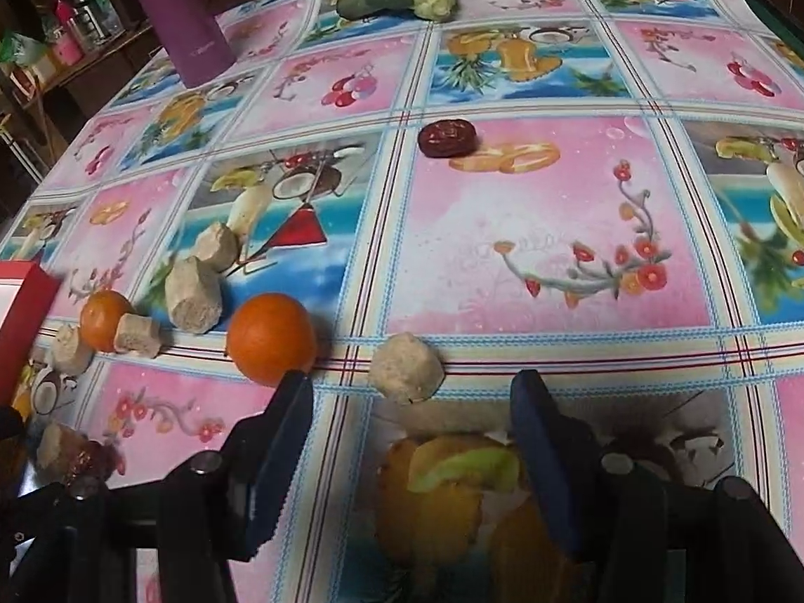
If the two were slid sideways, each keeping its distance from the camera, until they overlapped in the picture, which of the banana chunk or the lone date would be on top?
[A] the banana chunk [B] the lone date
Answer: A
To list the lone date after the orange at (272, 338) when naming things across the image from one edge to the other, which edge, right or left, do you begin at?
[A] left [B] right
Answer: A
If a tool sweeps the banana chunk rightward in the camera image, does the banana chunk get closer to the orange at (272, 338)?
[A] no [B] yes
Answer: A
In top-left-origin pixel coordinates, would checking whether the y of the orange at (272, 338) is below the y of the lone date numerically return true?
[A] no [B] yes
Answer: A
